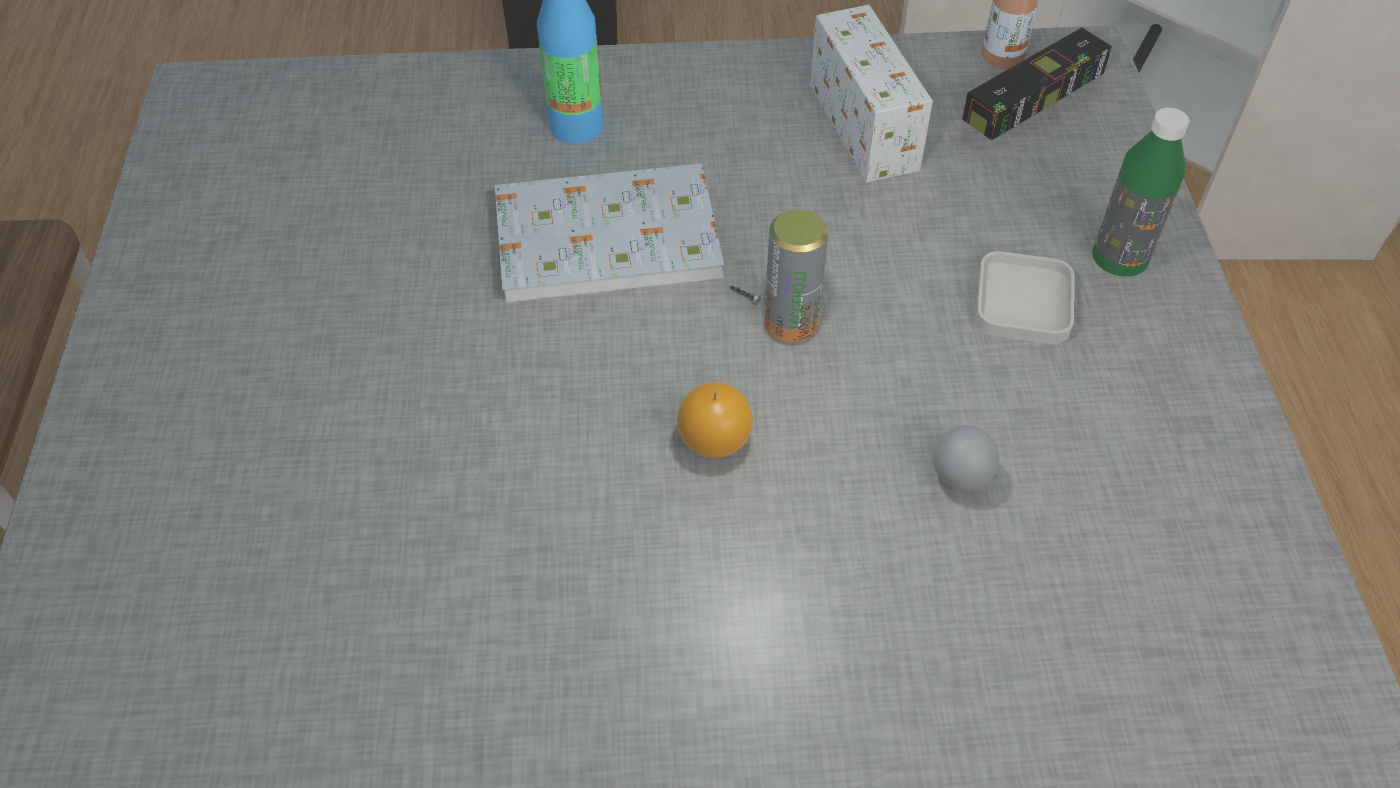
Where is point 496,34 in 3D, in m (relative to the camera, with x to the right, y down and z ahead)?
(-0.429, -0.758, 2.666)

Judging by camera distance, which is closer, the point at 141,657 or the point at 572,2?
the point at 141,657

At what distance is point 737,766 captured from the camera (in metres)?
0.964

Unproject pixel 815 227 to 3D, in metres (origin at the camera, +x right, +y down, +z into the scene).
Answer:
(0.103, -0.148, 1.127)

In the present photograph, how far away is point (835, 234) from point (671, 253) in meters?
0.176

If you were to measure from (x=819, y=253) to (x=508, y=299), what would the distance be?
32.3 cm

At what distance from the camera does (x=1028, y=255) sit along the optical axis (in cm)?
126.8

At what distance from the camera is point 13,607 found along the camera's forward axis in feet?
3.437

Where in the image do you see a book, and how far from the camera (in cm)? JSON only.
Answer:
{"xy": [606, 233], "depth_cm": 128.3}

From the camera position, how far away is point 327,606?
1048 mm

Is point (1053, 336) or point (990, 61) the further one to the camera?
point (990, 61)

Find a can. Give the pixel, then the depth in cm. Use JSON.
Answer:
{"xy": [795, 275], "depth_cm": 113.8}

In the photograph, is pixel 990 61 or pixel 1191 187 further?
pixel 1191 187

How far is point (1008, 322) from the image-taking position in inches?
48.46

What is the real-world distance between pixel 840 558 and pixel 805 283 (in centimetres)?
25.2

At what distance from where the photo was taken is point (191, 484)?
1122 millimetres

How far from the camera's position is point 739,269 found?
4.195ft

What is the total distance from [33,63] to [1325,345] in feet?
8.372

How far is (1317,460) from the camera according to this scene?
1.998m
